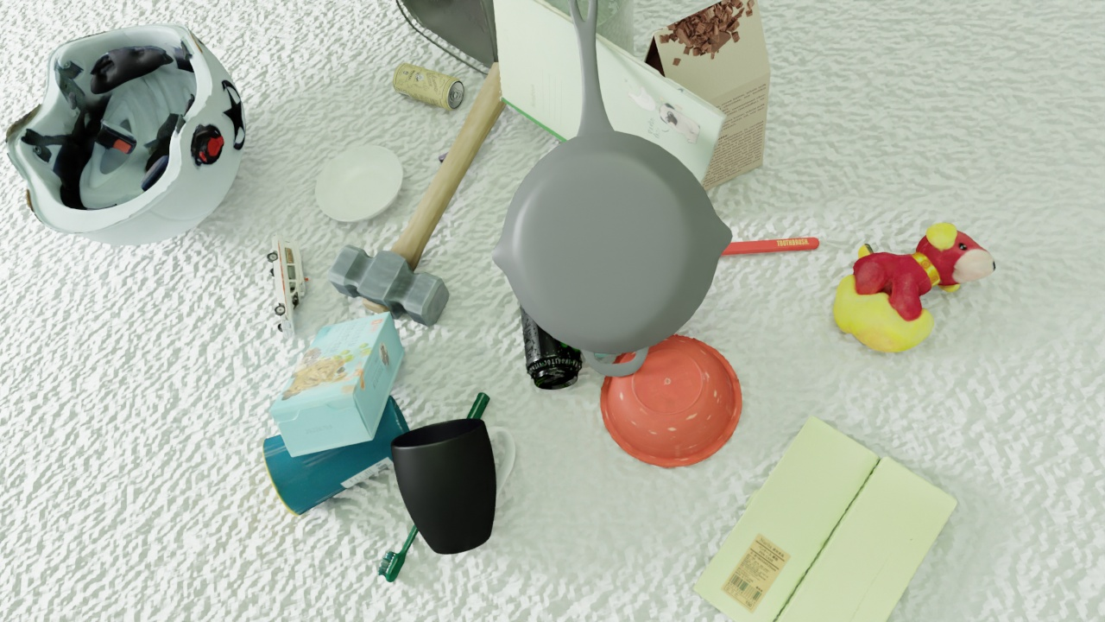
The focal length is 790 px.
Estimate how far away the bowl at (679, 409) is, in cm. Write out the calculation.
Edge pixels: (600, 401), (742, 401)
Actual span ≈ 12.8 cm
Apparent span = 742 − 600 = 142 px
Distance from the camera = focal length × actual span ÷ apparent span = 790 × 12.8 ÷ 142 = 71.2 cm
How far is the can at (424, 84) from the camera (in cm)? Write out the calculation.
Edge pixels: (393, 76), (463, 97)
Actual span ≈ 8.8 cm
Apparent span = √((463 − 393)² + (97 − 76)²) = 73 px
Distance from the camera = focal length × actual span ÷ apparent span = 790 × 8.8 ÷ 73 = 95.2 cm
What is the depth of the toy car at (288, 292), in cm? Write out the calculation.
Edge pixels: (278, 235), (292, 335)
Actual span ≈ 11.0 cm
Apparent span = √((292 − 278)² + (335 − 235)²) = 101 px
Distance from the camera = focal length × actual span ÷ apparent span = 790 × 11.0 ÷ 101 = 86.0 cm
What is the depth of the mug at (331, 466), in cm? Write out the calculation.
Edge pixels: (269, 477), (409, 430)
Actual span ≈ 13.7 cm
Apparent span = √((409 − 269)² + (477 − 430)²) = 148 px
Distance from the camera = focal length × actual span ÷ apparent span = 790 × 13.7 ÷ 148 = 73.1 cm
